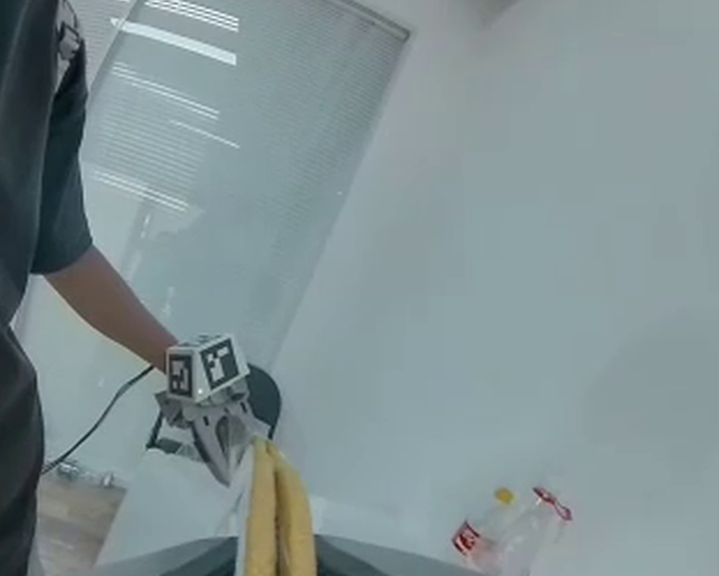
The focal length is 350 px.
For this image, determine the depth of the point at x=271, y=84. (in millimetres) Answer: It's about 1391 millimetres away.
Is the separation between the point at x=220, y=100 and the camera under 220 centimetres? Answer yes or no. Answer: yes
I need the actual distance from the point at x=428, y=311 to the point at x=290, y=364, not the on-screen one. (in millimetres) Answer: About 760 millimetres, straight-line.
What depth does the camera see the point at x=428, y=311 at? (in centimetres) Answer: 99.4 centimetres from the camera.
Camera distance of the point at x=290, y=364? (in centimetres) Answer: Estimated at 150.0 centimetres.
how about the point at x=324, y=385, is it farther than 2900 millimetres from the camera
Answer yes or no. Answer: no
